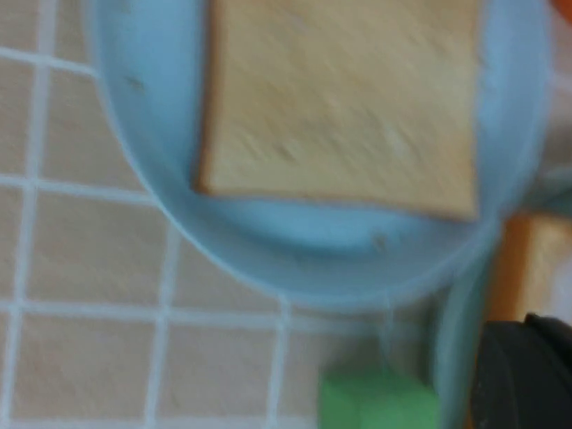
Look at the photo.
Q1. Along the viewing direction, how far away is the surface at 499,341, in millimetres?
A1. It's 107 mm away.

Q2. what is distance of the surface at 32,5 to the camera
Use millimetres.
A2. Roughly 206 mm from the viewpoint.

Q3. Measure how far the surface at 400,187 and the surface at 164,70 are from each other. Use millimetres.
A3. About 99 mm.

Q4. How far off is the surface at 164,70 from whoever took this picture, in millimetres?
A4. The surface at 164,70 sits about 222 mm away.

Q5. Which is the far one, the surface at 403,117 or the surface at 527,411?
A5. The surface at 403,117.

